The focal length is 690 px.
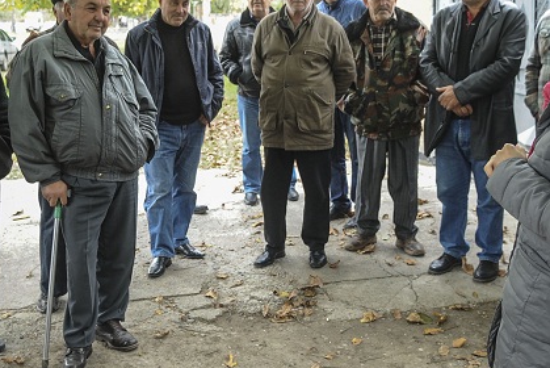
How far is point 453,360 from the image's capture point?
4.08 metres

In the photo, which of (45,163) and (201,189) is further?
(201,189)

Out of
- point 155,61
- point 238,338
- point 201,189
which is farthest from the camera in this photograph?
point 201,189

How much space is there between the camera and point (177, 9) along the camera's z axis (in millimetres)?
5272

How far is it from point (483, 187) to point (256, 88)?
8.66 feet

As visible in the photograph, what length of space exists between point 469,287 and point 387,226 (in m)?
1.48

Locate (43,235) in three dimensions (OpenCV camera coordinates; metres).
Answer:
(-1.53, 0.34, 4.56)

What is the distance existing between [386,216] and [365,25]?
200 cm

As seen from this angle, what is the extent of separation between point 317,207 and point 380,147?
752 mm

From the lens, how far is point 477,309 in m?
4.75

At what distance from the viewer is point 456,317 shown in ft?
15.2

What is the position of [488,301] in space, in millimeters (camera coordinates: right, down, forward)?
(1481, 811, 4859)

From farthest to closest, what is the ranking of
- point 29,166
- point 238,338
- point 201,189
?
point 201,189, point 238,338, point 29,166

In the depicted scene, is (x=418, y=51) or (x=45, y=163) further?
(x=418, y=51)

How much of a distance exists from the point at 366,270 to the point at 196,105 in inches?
73.9

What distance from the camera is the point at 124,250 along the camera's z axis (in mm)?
4168

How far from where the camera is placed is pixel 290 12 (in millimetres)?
5171

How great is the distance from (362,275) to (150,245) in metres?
1.82

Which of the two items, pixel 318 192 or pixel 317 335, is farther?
pixel 318 192

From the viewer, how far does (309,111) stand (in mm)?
5149

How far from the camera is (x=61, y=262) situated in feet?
15.3

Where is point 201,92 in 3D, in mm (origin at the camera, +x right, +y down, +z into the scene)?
(-590, -732, 5498)

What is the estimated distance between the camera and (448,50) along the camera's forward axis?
16.9 ft
